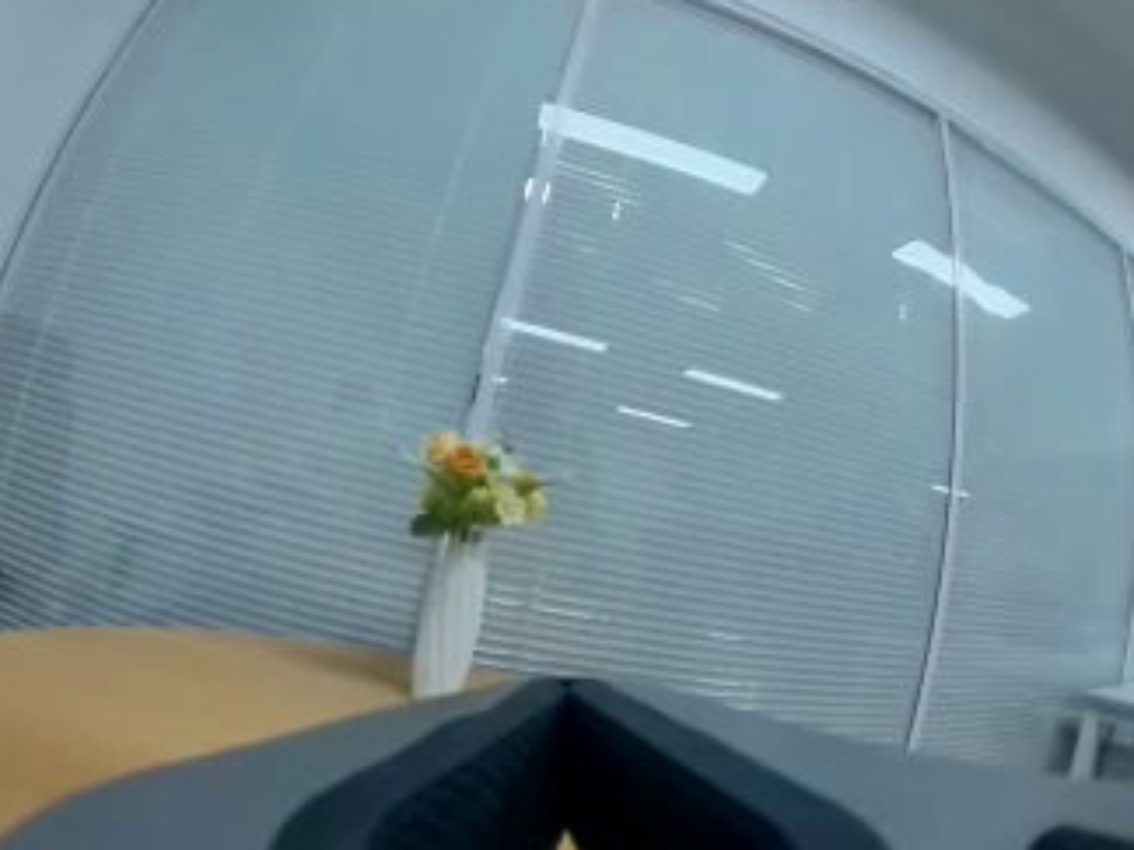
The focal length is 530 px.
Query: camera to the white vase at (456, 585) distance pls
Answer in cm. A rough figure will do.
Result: 60 cm from the camera.
